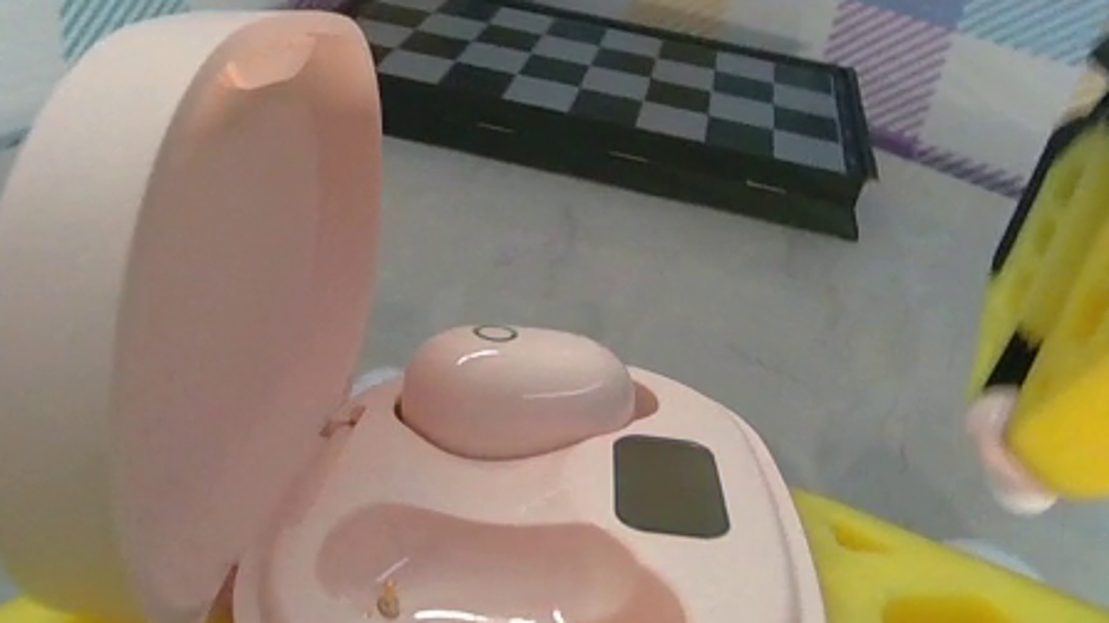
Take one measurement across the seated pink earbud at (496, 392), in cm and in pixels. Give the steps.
Physical size ~ 2.1 cm
Endpoints: (403, 392), (633, 392)
Size in the image = 633 - 403 = 230 px
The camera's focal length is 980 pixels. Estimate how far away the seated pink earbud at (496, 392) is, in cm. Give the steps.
Depth = focal length * physical size / size in the image = 980 * 2.1 / 230 = 8.9 cm
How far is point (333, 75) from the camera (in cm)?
8.6
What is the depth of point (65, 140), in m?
0.050
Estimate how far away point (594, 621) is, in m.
0.063
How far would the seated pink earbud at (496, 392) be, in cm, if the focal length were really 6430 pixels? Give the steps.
Depth = focal length * physical size / size in the image = 6430 * 2.1 / 230 = 58.7 cm
